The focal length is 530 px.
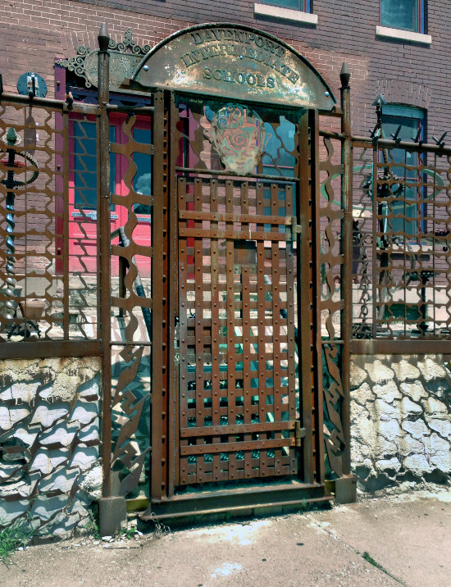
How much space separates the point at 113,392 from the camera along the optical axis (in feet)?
13.2

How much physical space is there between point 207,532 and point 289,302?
1.76m

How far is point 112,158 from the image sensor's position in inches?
314

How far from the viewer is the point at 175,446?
12.2 feet

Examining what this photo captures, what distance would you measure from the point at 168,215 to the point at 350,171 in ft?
5.21

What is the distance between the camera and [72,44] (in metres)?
7.55

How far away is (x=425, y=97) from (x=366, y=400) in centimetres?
698

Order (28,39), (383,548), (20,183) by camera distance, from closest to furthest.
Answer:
(383,548), (20,183), (28,39)

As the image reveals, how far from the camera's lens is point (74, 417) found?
12.0 feet

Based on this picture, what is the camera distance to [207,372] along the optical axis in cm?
388

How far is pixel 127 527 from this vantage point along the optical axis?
11.9 feet

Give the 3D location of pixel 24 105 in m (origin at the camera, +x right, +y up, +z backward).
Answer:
(-1.38, 1.29, -3.61)

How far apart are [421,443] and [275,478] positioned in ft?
4.65

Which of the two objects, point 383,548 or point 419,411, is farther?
point 419,411

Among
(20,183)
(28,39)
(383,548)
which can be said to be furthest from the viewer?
(28,39)

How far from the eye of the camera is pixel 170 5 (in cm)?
802

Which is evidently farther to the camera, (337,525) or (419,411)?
(419,411)

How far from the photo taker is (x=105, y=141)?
369 cm

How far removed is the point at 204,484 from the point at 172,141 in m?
2.58

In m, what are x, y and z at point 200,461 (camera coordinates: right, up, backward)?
(-0.18, -1.20, -3.76)

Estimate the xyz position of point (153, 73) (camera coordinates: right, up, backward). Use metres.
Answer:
(-0.50, 1.55, -3.70)

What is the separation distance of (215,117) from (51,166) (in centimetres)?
406
